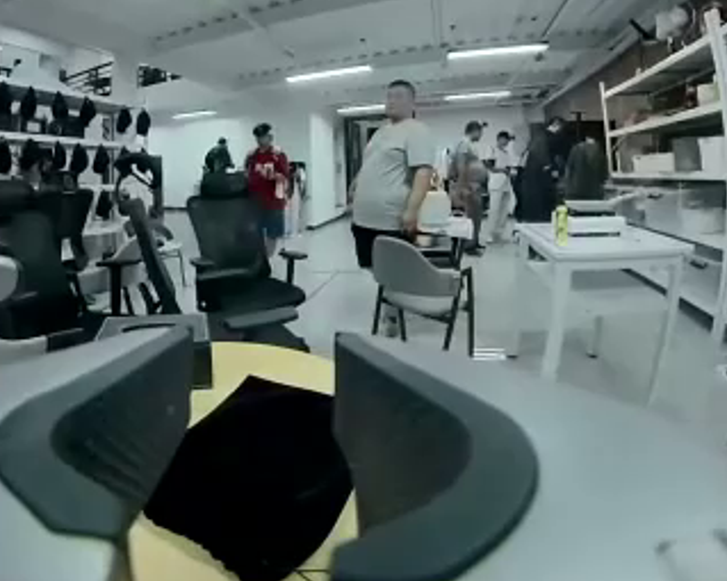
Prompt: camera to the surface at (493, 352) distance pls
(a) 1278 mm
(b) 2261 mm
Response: (b)

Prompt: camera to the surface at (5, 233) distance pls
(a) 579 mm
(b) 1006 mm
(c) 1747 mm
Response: (b)

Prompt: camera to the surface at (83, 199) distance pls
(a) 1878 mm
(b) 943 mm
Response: (a)

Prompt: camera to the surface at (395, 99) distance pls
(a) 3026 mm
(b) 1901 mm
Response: (b)

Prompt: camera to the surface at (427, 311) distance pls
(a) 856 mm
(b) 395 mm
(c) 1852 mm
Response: (c)

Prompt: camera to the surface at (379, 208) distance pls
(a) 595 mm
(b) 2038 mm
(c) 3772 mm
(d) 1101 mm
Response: (b)

